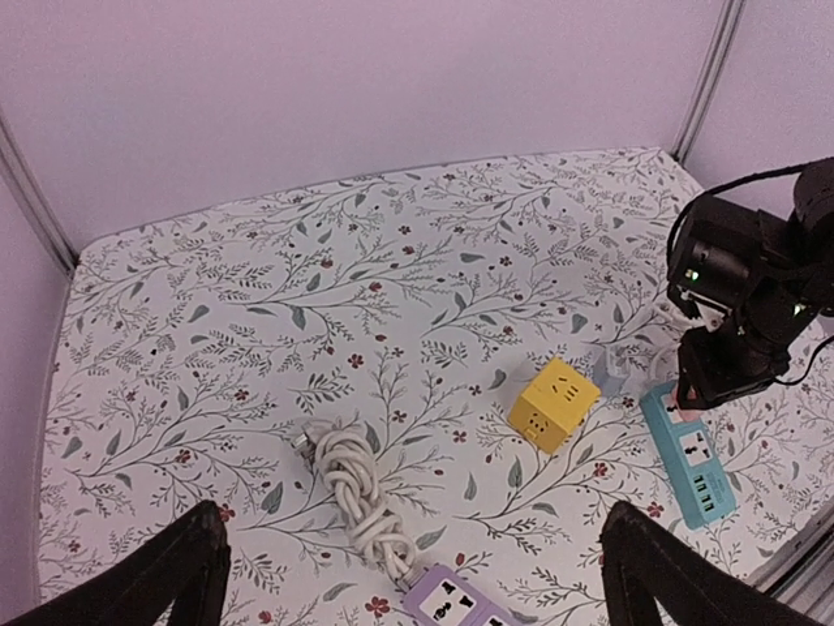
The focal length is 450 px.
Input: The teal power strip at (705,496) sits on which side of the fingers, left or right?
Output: Right, as far as I can tell.
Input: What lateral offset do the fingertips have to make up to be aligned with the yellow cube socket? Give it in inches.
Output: My estimate is 5 inches right.
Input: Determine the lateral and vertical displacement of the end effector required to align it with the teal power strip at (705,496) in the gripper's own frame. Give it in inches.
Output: Move the gripper 11 inches right and 9 inches down.
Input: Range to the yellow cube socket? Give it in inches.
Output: 15 inches from the camera.
